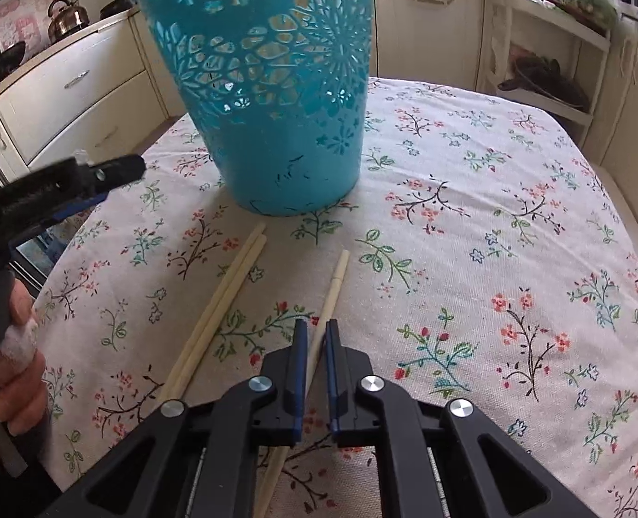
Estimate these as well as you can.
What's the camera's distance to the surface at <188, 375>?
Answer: Estimated at 120 mm.
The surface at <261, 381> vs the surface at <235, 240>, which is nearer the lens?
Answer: The surface at <261, 381>, by the look of it.
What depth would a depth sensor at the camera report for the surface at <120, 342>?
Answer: Maybe 132 mm.
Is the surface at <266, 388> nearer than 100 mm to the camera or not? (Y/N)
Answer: Y
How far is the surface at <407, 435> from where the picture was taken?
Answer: It's about 55 mm away.
